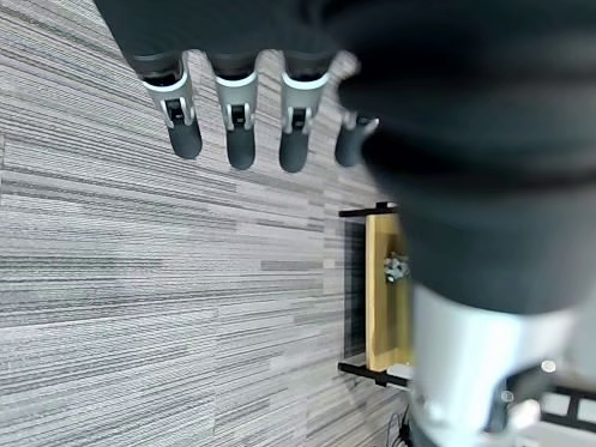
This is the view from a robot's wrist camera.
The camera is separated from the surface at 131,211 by 72.3 centimetres.
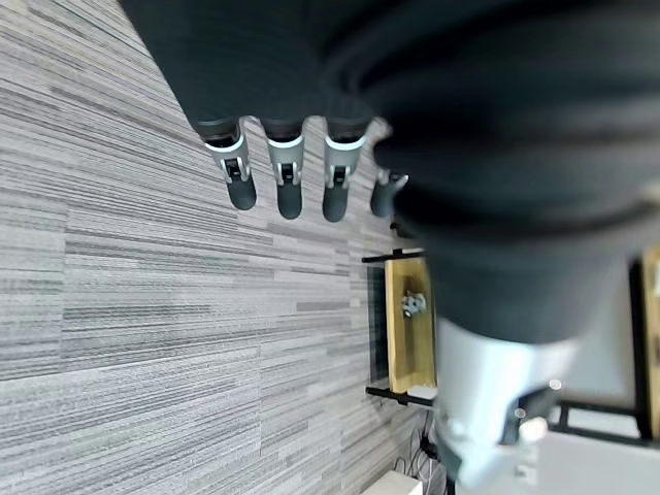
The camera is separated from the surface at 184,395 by 71.0 centimetres.
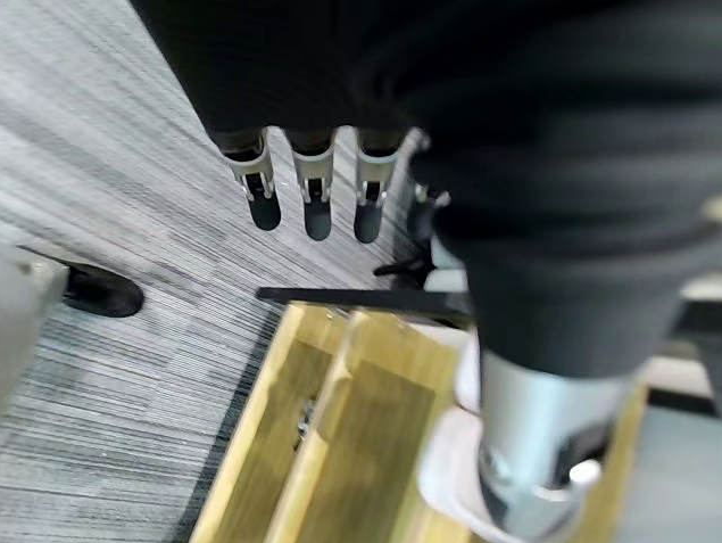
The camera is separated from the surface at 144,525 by 58.6 centimetres.
